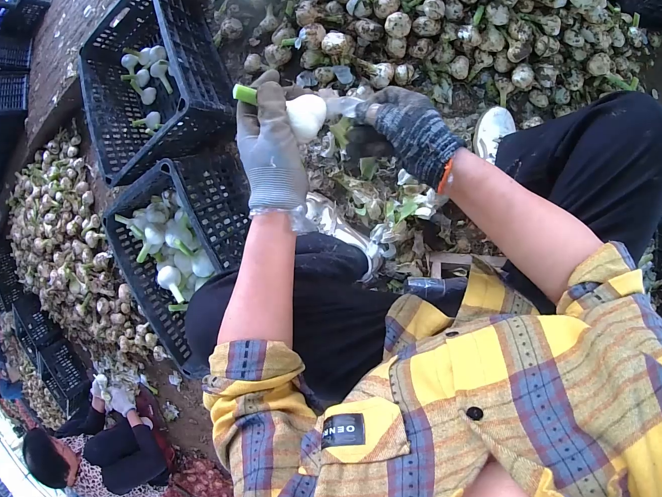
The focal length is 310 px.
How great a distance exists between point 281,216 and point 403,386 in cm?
18.1

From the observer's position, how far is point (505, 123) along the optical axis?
0.524 meters

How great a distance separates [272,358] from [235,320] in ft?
0.159

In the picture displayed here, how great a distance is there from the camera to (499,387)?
18.3cm

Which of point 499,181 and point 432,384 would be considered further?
point 499,181

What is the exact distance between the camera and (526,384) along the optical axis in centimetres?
17.1

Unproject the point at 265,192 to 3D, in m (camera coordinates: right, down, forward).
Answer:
(-0.059, -0.049, 0.266)

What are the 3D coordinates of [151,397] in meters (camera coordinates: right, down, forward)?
(-0.842, 0.678, 1.118)

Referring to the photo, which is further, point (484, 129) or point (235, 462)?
point (484, 129)

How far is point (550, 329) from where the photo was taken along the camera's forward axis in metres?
0.189

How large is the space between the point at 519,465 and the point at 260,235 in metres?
0.264

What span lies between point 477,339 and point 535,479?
140 millimetres

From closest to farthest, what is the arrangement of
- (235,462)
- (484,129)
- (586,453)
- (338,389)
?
(586,453)
(235,462)
(338,389)
(484,129)

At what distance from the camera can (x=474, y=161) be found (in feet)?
0.823

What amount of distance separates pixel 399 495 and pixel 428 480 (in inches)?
0.92

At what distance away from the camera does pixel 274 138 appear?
254mm

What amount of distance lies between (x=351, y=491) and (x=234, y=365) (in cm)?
14.9

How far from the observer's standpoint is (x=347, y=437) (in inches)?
8.06

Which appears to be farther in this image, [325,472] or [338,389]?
[338,389]

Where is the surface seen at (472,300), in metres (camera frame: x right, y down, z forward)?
(0.157, 0.060, 0.317)

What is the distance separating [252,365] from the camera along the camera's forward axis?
0.852ft

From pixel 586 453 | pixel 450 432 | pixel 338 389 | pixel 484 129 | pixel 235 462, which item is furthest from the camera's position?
pixel 484 129

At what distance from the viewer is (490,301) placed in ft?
1.019
